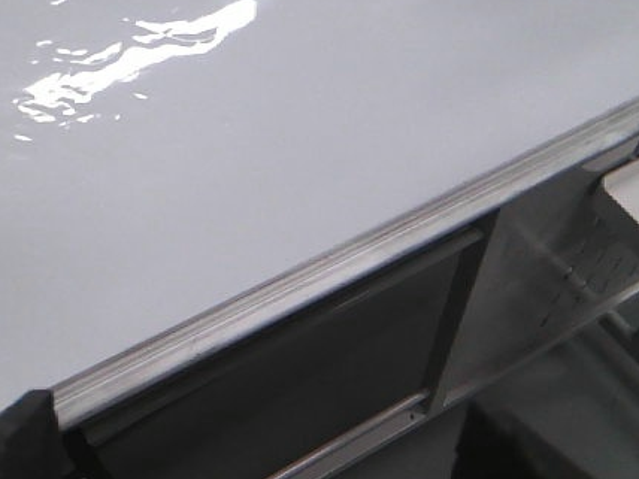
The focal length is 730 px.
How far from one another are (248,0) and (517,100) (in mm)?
149

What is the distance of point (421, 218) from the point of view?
36.8cm

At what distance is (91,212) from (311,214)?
10.1cm

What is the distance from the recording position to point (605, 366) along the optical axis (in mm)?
1271

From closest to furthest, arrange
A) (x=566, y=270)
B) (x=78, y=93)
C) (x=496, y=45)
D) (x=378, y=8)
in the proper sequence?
(x=78, y=93) → (x=378, y=8) → (x=496, y=45) → (x=566, y=270)

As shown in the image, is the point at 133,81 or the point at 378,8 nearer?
the point at 133,81

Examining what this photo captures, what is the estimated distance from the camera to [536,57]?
37.8cm

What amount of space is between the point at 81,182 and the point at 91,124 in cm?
2.4

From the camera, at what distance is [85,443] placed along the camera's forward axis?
42.0 centimetres

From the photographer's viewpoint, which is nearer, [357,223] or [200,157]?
[200,157]

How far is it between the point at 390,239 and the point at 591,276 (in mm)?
440

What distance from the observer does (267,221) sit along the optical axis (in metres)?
0.336

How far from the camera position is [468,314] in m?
0.601

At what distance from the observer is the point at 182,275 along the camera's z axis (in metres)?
0.323

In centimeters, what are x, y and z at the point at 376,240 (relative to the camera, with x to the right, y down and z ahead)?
(2.8, 0.1, 36.0)

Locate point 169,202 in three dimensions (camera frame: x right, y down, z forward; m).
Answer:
(-0.065, -0.016, 0.313)

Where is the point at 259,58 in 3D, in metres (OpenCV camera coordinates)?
(-0.026, -0.078, 0.318)

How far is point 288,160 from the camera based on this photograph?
1.095 ft

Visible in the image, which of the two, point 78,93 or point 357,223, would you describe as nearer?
point 78,93

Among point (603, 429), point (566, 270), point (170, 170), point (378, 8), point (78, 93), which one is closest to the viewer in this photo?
point (78, 93)

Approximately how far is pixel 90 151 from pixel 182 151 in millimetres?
39

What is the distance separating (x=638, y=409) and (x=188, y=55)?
113.1 centimetres

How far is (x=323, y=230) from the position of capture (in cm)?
34.9
